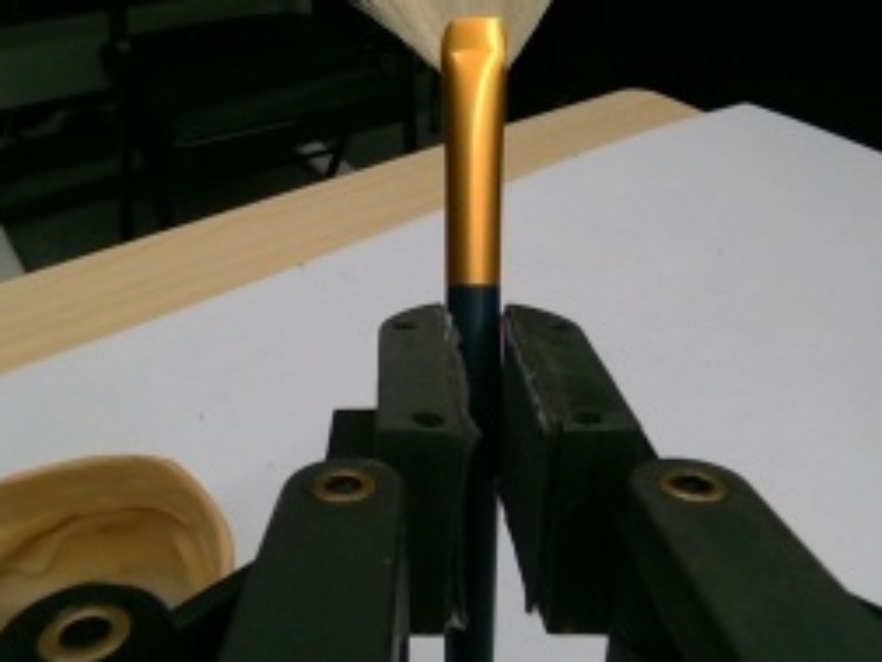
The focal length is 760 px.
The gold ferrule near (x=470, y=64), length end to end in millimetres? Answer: 33 millimeters
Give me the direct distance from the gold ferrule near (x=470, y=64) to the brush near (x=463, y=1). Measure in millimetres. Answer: 12 millimeters
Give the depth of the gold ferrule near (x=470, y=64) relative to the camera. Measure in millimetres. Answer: 92 millimeters
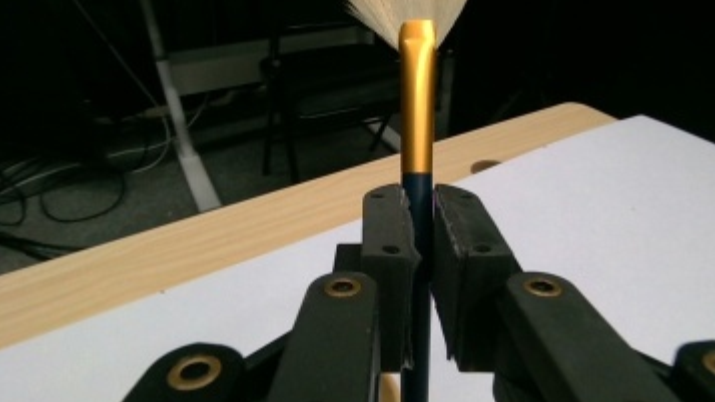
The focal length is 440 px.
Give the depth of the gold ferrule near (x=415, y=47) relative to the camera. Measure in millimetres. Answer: 91 millimeters
